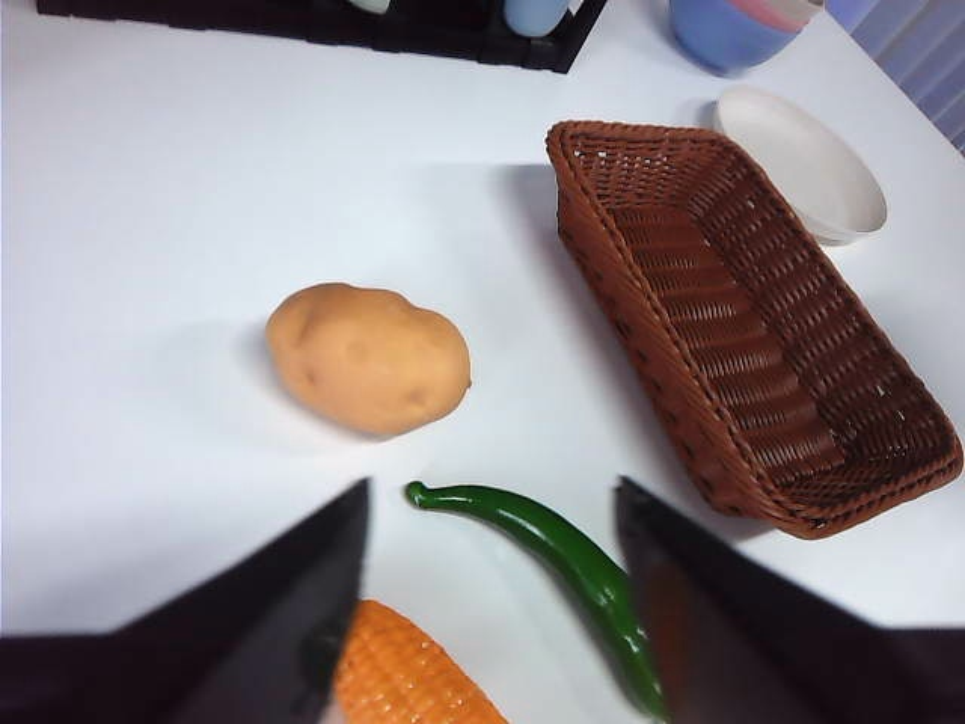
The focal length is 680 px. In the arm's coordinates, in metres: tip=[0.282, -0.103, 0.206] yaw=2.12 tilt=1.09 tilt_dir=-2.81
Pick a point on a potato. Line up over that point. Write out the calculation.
Potato: at (370, 359)
Where the gripper would land: (317, 715)
Offset right in the picture: about -0.012 m, ignoring height (the point only appears right of the landing spot because of the viewpoint)
Offset up in the picture: about 0.119 m
Picture right, in the arm's axes = (cos(yaw), sin(yaw)) = (cos(2.12), sin(2.12)) = (-0.522, 0.853)
Picture up, in the arm's axes = (-sin(yaw), cos(yaw)) = (-0.853, -0.522)
Move = offset right * picture right + offset up * picture up = -0.012 * (-0.522, 0.853) + 0.119 * (-0.853, -0.522) = (-0.095, -0.072) m
Target = tip + move = (0.282, -0.103) + (-0.095, -0.072) = (0.187, -0.175) m
Distance to move = sqrt((-0.095)^2 + (-0.072)^2) = 0.119 m
Lined up before the move (within 0.02 m)? 0.119 >= 0.02, so no
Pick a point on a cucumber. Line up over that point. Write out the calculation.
Cucumber: at (558, 552)
Where the gripper would land: (317, 715)
Offset right in the picture: about 0.093 m
Offset up in the picture: about 0.068 m
Picture right, in the arm's axes = (cos(yaw), sin(yaw)) = (cos(2.12), sin(2.12)) = (-0.522, 0.853)
Picture up, in the arm's axes = (-sin(yaw), cos(yaw)) = (-0.853, -0.522)
Move = offset right * picture right + offset up * picture up = 0.093 * (-0.522, 0.853) + 0.068 * (-0.853, -0.522) = (-0.107, 0.044) m
Target = tip + move = (0.282, -0.103) + (-0.107, 0.044) = (0.175, -0.059) m
Distance to move = sqrt((-0.107)^2 + 0.044^2) = 0.116 m
Lined up before the move (within 0.02 m)? 0.116 >= 0.02, so no
